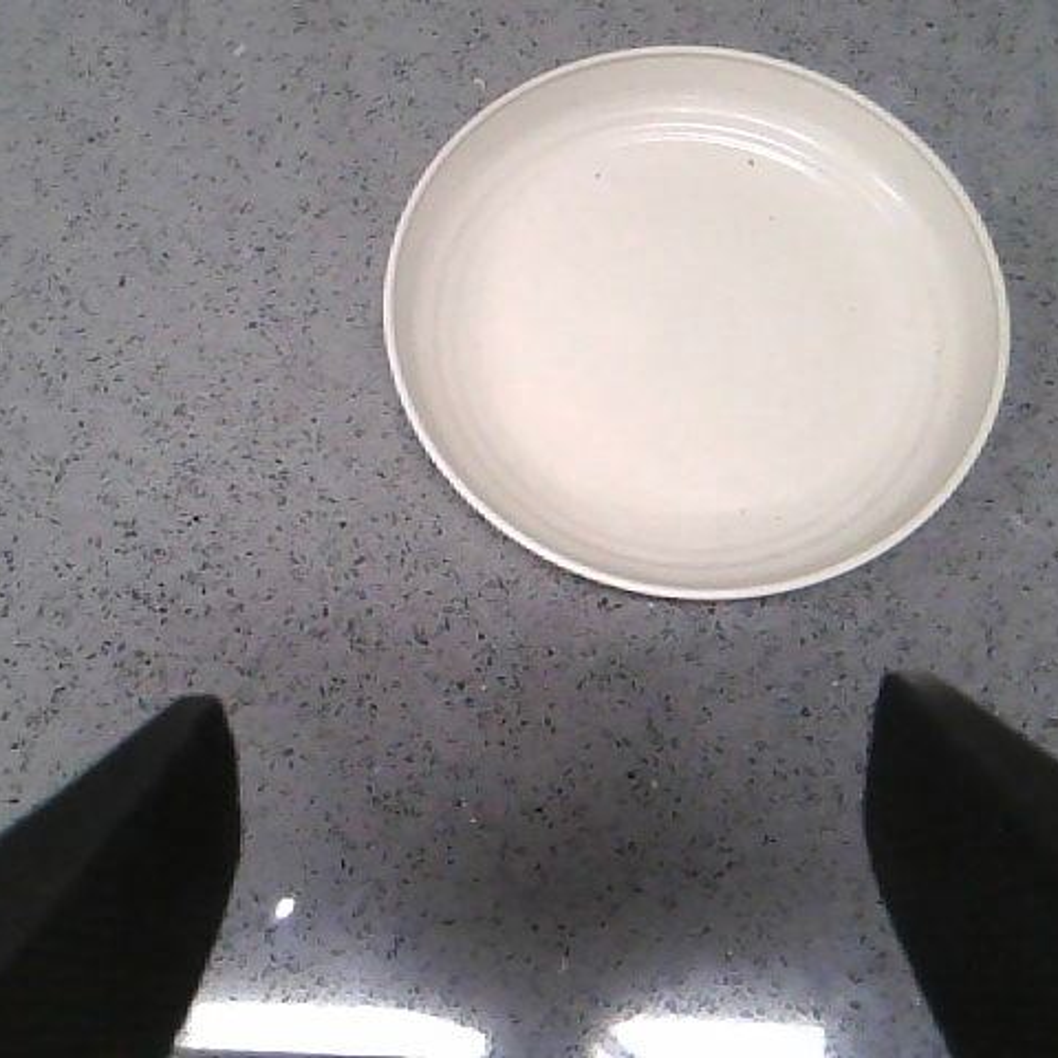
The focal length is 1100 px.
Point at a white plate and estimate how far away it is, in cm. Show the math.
Pixel: (695, 296)
Opposite edges: (386, 324), (1006, 324)
Size in the image = 1006 - 386 = 620 px
Physical size ≈ 19.3 cm
Depth = focal length * physical size / size in the image = 1100 * 19.3 / 620 = 34.2 cm
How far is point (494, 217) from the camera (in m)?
0.372
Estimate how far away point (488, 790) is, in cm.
31.9
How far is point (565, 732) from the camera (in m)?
0.324
